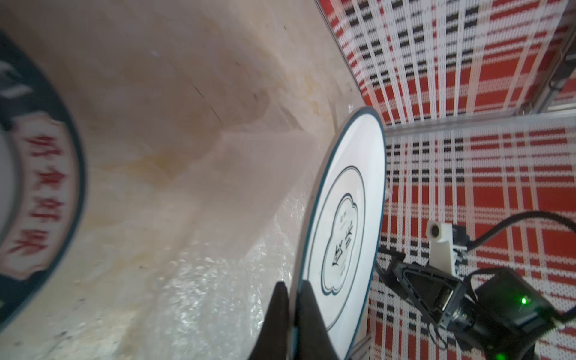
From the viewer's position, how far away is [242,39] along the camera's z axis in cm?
27.7

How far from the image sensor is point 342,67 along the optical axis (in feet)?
1.830

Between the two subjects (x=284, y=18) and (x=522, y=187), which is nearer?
(x=284, y=18)

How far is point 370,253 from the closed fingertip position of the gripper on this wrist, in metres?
0.158

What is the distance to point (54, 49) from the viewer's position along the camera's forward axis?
0.471 feet

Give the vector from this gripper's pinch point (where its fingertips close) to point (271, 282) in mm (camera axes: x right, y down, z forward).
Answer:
(-28, 96, 208)

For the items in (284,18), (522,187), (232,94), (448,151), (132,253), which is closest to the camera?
(132,253)

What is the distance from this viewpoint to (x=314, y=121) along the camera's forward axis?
424 millimetres

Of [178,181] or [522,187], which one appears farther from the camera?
[522,187]

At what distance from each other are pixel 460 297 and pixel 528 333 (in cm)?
10.8

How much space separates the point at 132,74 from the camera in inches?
7.04

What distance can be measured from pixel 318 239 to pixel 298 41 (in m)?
0.379

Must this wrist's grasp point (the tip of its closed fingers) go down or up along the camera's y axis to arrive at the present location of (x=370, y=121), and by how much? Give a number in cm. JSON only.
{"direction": "up", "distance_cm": 9.0}

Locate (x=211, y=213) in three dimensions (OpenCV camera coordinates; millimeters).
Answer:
(-89, 38, 229)

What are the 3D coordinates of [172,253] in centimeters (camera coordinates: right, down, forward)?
(-11.5, 7.0, 19.8)

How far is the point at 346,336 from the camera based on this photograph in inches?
6.95

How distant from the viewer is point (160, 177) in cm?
19.3

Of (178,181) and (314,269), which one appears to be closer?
(314,269)

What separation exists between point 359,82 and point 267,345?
2.499 ft

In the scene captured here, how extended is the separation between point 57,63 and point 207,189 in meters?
0.143

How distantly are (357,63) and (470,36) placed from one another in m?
0.267

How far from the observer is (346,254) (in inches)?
6.76

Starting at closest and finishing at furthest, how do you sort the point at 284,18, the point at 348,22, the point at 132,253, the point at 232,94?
the point at 132,253
the point at 232,94
the point at 284,18
the point at 348,22

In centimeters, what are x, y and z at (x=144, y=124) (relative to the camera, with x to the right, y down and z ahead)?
(-13.3, -4.6, 18.4)

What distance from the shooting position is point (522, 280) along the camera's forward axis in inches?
11.18

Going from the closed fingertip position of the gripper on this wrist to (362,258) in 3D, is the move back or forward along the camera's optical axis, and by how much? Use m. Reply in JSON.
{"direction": "forward", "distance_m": 0.112}

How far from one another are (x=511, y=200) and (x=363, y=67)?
1.953 feet
